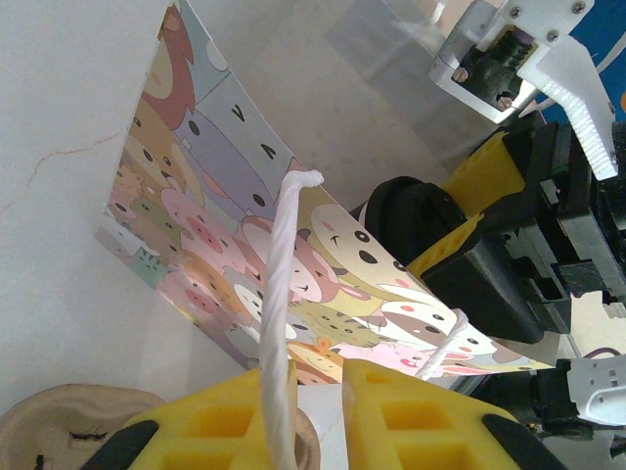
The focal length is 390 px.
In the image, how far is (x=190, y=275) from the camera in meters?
0.253

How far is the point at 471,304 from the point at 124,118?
35.3 centimetres

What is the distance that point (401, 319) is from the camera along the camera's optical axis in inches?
6.21

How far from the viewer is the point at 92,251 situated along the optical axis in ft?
1.041

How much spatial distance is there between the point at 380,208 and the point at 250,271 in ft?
0.264

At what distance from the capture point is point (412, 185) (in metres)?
0.233

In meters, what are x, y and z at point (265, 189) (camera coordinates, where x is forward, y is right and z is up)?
(0.138, -0.017, 0.016)

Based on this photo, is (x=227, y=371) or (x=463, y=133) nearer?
(x=463, y=133)

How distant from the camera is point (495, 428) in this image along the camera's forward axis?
0.059 metres

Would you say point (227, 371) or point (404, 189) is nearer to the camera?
point (404, 189)

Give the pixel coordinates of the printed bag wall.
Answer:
[293,284]

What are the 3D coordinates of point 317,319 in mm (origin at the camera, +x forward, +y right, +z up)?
(190, 2, -42)

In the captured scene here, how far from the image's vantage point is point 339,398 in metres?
0.410

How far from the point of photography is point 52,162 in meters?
0.322

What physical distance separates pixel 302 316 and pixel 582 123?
5.62 inches

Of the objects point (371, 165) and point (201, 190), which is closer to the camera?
point (201, 190)

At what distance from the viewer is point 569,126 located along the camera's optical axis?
168 mm

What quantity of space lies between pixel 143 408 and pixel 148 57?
34.7 cm
